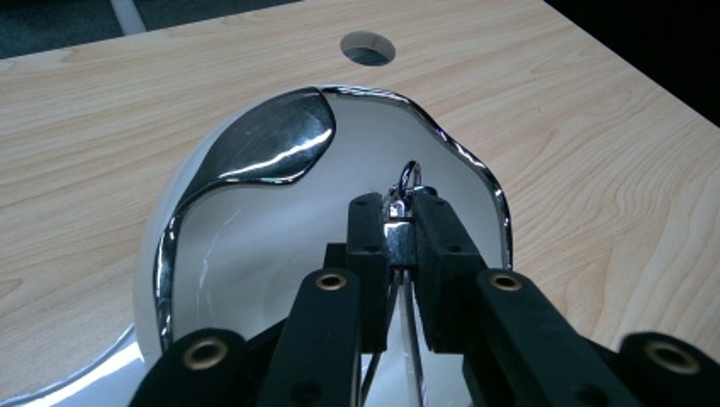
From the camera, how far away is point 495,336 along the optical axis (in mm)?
62

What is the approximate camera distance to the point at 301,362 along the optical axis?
0.053 m

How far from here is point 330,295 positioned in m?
0.067

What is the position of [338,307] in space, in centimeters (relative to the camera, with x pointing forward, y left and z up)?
(6.3, 0.3, -1.8)

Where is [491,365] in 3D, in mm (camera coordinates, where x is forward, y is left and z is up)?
(67, -24, -30)

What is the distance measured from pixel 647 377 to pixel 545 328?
1.4 centimetres

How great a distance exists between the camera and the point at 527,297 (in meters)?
0.066

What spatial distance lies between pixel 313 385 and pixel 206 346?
1.9 centimetres

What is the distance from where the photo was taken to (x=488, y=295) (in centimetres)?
6.6

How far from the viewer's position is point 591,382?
4.8 cm

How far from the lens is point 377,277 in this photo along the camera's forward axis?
0.078 metres

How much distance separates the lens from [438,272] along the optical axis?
76mm

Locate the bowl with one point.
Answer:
[281,153]

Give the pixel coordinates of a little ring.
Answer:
[410,173]
